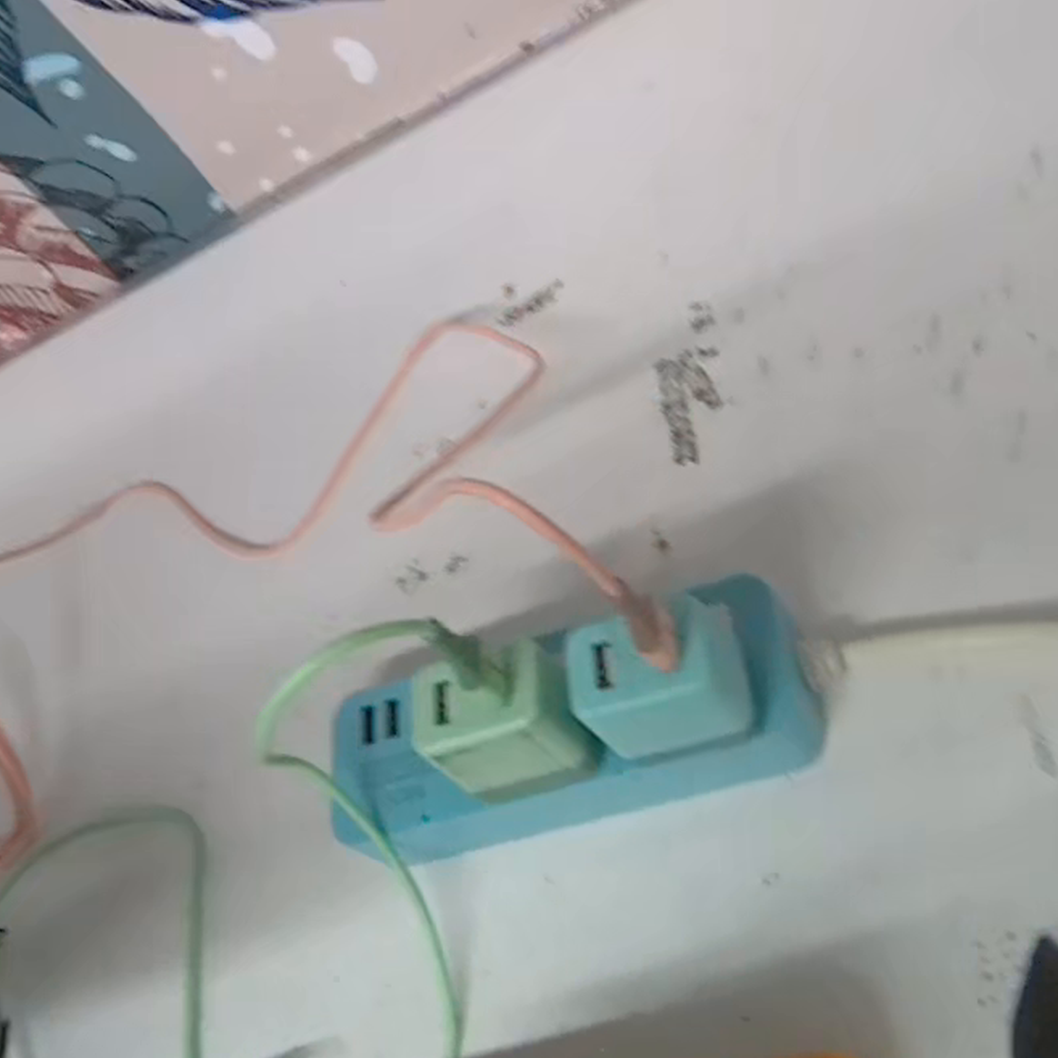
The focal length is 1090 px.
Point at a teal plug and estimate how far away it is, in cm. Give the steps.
Position in the image: (648, 707)
Endpoints: (569, 703), (743, 659)
Span in pixels = √((743 - 569)² + (703 - 659)²) = 179 px
Real span ≈ 4.7 cm
Depth = focal length × real span / span in pixels = 1090 × 4.7 / 179 = 28.6 cm
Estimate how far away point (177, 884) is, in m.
0.410
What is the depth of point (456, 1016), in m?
0.340
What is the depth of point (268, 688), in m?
0.437
